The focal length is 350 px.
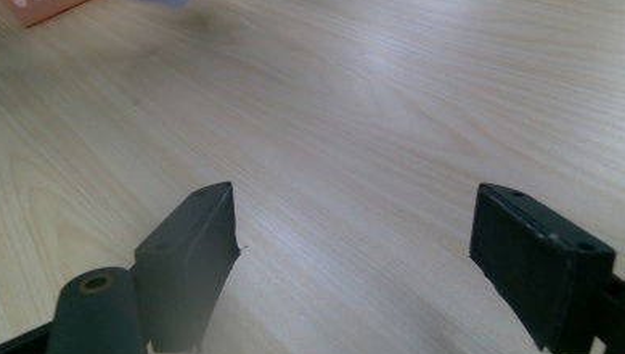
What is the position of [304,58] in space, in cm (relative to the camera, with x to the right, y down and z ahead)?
(-0.6, -8.5, 25.3)

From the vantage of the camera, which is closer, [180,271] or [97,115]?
[180,271]

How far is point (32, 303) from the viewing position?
0.16 meters

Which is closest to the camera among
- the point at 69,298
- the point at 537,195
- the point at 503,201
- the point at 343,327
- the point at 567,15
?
the point at 69,298

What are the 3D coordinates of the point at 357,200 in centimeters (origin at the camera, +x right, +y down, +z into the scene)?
(2.2, 1.2, 17.2)

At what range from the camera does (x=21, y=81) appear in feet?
0.94

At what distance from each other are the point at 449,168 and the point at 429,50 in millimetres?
105

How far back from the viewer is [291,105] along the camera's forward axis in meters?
0.22

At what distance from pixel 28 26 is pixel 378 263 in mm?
407

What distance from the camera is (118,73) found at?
0.27m

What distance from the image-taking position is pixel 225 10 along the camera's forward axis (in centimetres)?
31.5

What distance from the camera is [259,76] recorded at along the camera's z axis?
0.808 feet

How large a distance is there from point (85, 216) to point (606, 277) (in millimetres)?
217

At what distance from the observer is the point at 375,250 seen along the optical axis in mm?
155

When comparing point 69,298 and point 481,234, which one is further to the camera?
point 481,234

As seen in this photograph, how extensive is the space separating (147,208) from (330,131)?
0.11 m

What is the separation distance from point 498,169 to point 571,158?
3.7cm

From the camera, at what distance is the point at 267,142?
205mm

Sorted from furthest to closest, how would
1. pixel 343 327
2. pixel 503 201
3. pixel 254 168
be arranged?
1. pixel 254 168
2. pixel 343 327
3. pixel 503 201

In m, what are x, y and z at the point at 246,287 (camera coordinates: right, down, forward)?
(-0.029, 0.048, 0.152)

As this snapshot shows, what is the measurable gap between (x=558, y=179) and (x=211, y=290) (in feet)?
0.55

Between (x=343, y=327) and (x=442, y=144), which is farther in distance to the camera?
(x=442, y=144)

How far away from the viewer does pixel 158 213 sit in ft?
0.60
